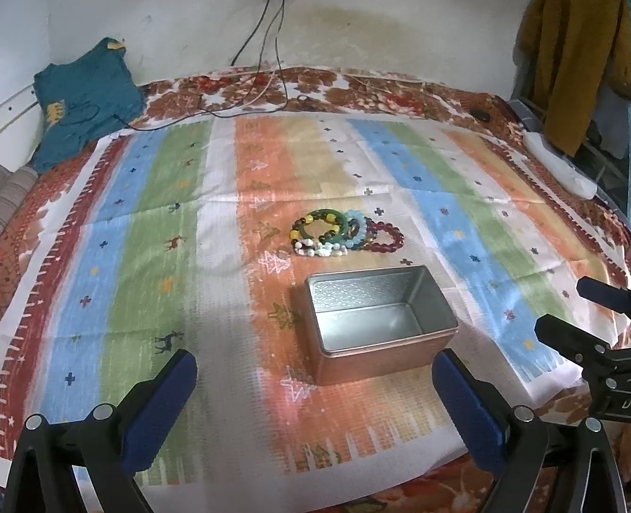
**Question:** Check whether the surface at (x=516, y=389) lies at a greater depth than the surface at (x=215, y=57). (yes/no)
**Answer:** no

**Question:** Check whether the surface at (x=377, y=311) lies at a greater depth than the surface at (x=190, y=340). (yes/no)
**Answer:** yes

**Question:** How far would I have to move to get from the surface at (x=215, y=57) to the surface at (x=377, y=311) in a straight line? (in cm) Use a full sentence.
**Answer:** As the crow flies, the surface at (x=215, y=57) to the surface at (x=377, y=311) is 107.6cm.

**Question:** What's the depth to the surface at (x=179, y=478)? (in cm) Use a full sentence.
**Answer:** The depth of the surface at (x=179, y=478) is 17.7cm.

